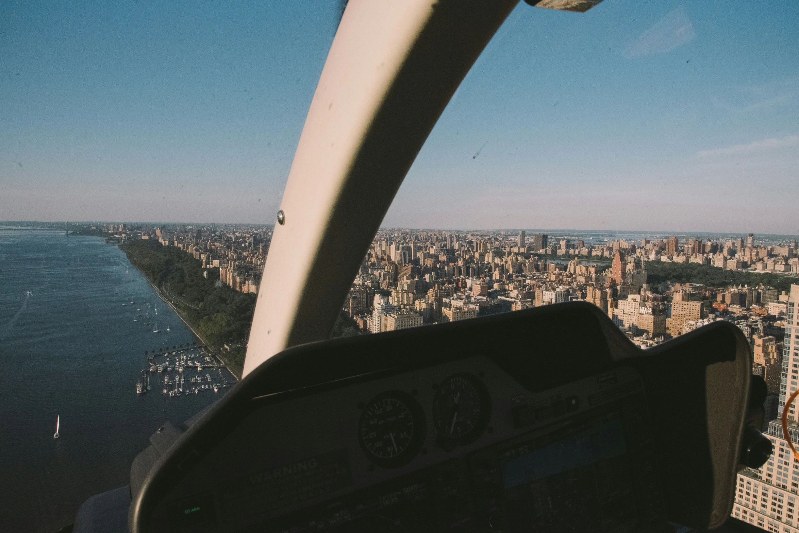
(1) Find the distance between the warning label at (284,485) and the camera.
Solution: 0.520 m
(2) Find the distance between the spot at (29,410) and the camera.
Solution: 0.612 m
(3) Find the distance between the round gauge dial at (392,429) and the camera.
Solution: 0.584 m
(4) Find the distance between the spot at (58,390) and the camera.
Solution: 0.634 m
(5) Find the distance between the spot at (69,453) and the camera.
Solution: 0.606 m
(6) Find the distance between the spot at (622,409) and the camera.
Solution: 0.730 m
